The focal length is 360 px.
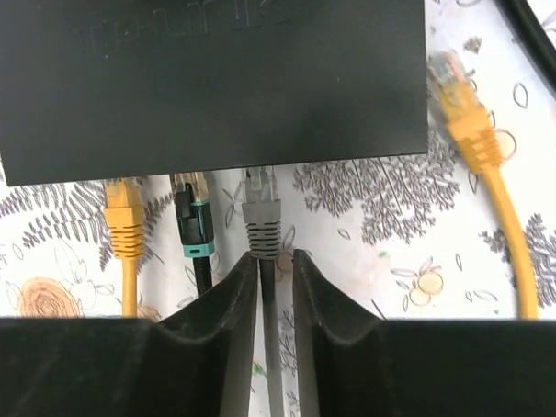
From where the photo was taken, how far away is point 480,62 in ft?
0.422

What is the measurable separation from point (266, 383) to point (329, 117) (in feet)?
0.431

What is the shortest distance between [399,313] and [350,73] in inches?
3.99

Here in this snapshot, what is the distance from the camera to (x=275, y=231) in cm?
13.7

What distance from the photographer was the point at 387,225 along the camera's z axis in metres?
0.147

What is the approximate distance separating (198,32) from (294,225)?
0.268ft

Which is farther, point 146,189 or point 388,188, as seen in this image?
point 146,189

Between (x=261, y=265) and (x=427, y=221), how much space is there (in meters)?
0.068

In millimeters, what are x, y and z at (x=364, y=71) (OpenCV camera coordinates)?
(26, -42, 110)

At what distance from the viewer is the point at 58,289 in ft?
0.616

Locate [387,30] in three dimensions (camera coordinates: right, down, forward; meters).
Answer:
(0.032, -0.053, 0.107)

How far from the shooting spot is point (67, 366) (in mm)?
31

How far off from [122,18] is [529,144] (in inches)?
5.99

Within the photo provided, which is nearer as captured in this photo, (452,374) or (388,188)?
(452,374)

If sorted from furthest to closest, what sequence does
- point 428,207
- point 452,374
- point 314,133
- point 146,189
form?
point 146,189
point 428,207
point 314,133
point 452,374

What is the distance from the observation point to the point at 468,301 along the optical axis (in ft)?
0.483

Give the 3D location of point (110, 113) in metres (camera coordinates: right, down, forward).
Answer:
(-0.060, -0.034, 0.130)

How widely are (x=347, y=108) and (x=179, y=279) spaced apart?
0.366 feet

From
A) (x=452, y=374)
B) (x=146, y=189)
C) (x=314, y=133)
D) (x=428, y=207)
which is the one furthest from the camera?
(x=146, y=189)

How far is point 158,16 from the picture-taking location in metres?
0.121

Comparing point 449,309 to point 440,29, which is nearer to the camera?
point 440,29

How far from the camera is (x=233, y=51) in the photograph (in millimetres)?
117

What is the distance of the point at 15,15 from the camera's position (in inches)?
5.24
